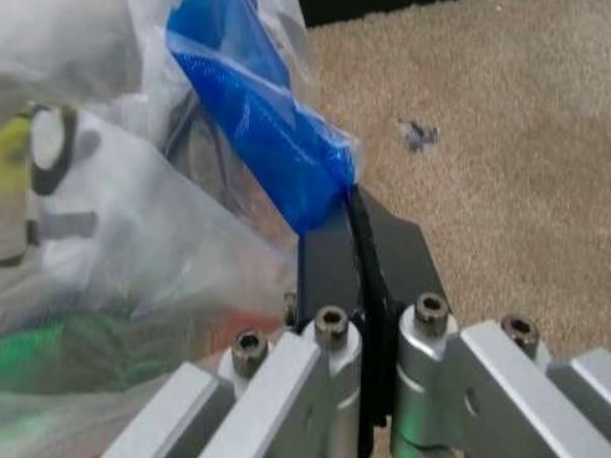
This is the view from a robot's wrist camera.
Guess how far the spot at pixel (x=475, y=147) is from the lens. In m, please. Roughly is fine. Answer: 0.42 m from the camera.
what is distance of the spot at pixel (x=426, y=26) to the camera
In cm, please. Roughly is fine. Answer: Its depth is about 48 cm.
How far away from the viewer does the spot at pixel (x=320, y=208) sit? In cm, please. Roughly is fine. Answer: Close to 12 cm.
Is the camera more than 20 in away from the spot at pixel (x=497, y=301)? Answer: No
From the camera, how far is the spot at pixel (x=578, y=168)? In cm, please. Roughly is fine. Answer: It's 39 cm away.
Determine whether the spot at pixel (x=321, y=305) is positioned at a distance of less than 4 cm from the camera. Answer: No
